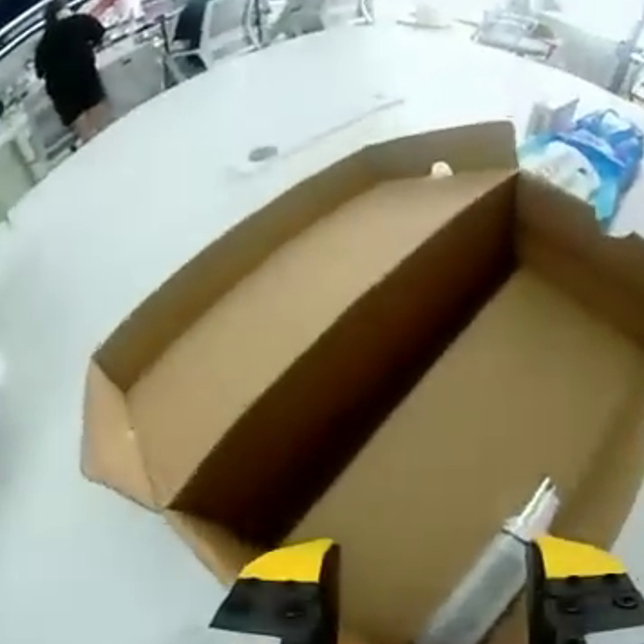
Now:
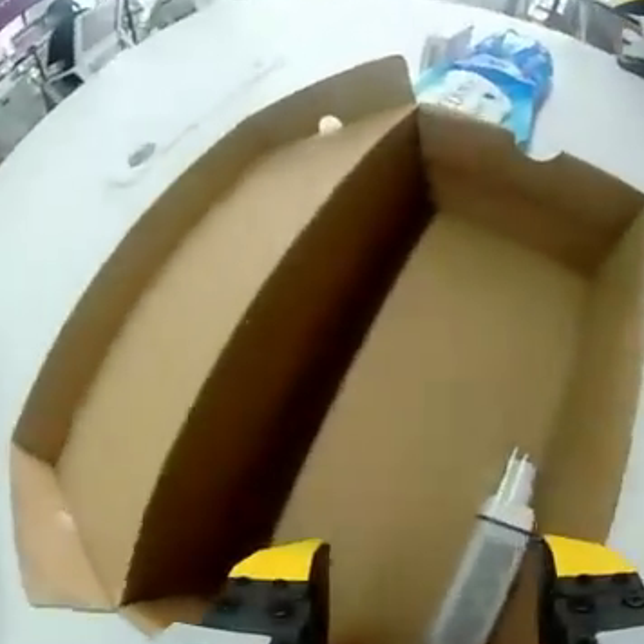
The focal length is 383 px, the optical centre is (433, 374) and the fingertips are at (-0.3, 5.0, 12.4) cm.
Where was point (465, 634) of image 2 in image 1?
[458, 631]
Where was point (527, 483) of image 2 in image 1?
[550, 513]
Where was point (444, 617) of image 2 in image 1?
[441, 614]
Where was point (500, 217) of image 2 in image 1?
[572, 282]
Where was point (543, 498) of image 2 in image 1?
[564, 529]
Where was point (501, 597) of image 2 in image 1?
[503, 603]
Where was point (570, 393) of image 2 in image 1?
[605, 443]
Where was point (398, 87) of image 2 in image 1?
[504, 151]
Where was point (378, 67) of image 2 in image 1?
[489, 129]
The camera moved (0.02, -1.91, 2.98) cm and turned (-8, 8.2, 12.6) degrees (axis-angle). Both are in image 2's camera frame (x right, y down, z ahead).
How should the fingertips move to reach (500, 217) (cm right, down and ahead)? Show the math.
In image 1: (572, 282)
Lens distortion: too large to triangulate
Depth by eye ≈ 24.9 cm
Right of the camera ≈ 4.7 cm
Down from the camera ≈ -10.9 cm
From the fingertips = (right, down, depth) − fingertips = (4.7, -10.9, 24.9) − (-0.3, 5.0, 12.4) = (5.0, -15.9, 12.5) cm
Between the fingers? no
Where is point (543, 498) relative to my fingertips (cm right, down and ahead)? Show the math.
In image 1: (564, 529)
Lens distortion: too large to triangulate
Depth by eye ≈ 18.7 cm
Right of the camera ≈ 5.8 cm
Down from the camera ≈ 6.5 cm
From the fingertips = (right, down, depth) − fingertips = (5.8, 6.5, 18.7) − (-0.3, 5.0, 12.4) = (6.1, 1.5, 6.3) cm
Between the fingers? no
